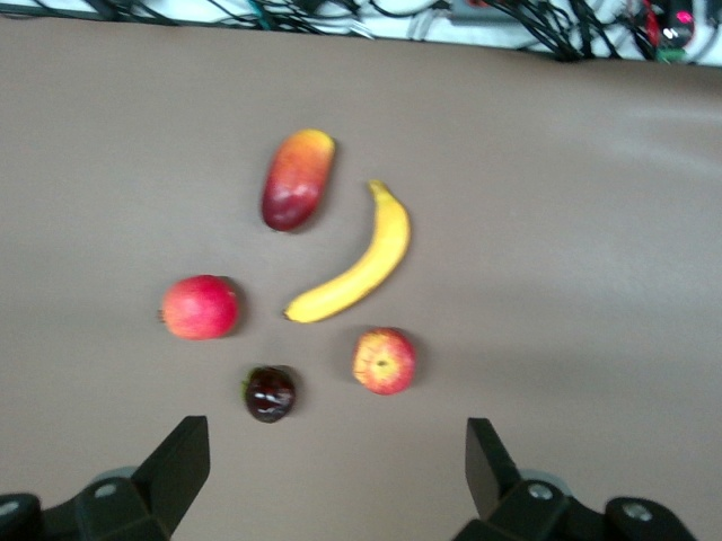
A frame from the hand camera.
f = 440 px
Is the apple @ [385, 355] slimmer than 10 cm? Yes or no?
yes
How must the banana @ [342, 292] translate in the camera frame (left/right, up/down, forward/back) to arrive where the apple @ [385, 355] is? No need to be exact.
right 5 cm, down 7 cm, back 2 cm
